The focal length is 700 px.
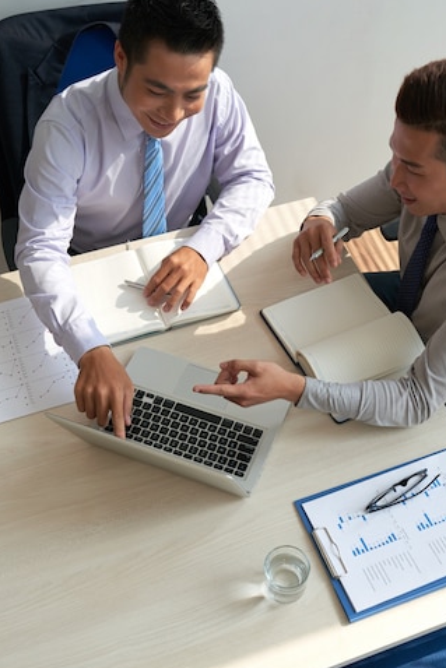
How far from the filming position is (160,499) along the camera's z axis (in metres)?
1.21

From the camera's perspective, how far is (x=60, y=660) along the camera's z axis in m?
1.06

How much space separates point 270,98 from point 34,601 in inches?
66.3

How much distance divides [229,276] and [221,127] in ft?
1.39

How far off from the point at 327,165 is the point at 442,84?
1374mm

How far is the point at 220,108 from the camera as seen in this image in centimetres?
168

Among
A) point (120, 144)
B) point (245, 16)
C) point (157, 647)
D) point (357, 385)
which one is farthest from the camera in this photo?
point (245, 16)

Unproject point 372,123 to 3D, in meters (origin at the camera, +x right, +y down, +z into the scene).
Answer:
(0.53, -0.75, 2.47)

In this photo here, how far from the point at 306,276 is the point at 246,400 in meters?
0.40

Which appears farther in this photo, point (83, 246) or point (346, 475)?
point (83, 246)

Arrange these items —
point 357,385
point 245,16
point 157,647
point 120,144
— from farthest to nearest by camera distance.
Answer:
point 245,16 > point 120,144 > point 357,385 > point 157,647

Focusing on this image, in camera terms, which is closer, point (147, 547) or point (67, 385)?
point (147, 547)

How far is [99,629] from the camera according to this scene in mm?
1085

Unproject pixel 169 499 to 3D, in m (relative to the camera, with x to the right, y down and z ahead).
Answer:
(-0.09, 0.28, 1.21)

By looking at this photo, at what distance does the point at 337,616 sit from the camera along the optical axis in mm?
1083

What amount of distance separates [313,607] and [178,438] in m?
0.36

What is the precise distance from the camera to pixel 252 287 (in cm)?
152

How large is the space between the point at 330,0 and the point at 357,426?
1360 millimetres

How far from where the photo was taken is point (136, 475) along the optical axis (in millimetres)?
1242

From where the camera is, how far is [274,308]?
145 cm

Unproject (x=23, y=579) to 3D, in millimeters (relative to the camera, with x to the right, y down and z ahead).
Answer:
(-320, 392, 1141)

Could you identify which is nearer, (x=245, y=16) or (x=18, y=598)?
(x=18, y=598)

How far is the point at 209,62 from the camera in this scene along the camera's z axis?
55.5 inches
